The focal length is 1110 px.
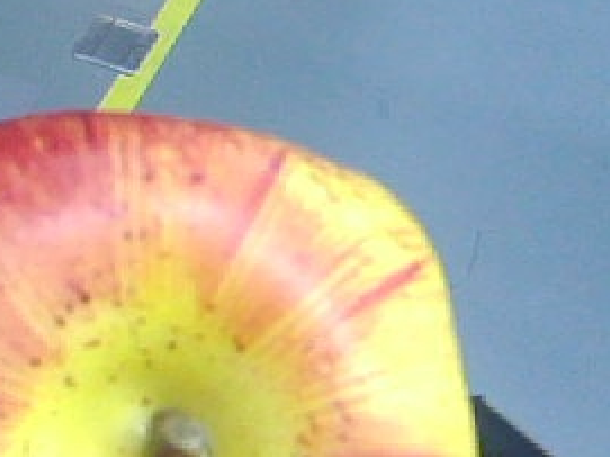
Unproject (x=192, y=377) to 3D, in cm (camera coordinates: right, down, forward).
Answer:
(-1.1, 1.4, 10.7)

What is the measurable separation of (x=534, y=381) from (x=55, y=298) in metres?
1.484

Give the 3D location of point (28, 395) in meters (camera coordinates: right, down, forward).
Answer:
(-0.025, 0.016, 0.101)

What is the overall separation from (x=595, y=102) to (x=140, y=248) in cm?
185.8

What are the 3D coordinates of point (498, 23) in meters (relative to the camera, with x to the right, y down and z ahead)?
(0.330, -0.356, 1.987)

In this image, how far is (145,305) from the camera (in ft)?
0.348

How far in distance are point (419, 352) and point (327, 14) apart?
6.177 ft

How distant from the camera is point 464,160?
69.86 inches

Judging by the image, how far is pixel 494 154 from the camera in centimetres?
179.2

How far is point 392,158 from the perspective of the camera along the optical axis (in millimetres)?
1759

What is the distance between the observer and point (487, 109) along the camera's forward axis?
1850mm

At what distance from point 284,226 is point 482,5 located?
6.450 feet

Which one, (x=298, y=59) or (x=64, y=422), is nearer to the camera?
(x=64, y=422)

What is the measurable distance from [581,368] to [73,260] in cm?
151.8

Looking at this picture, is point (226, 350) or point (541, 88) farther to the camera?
point (541, 88)

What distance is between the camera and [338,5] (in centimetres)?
197.1

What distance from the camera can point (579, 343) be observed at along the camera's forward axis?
1.588 metres

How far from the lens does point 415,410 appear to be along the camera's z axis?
10.9cm

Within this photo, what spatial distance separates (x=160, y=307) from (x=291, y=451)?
1.8 cm

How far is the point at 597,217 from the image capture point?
173.5 centimetres

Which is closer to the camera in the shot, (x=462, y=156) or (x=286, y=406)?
(x=286, y=406)
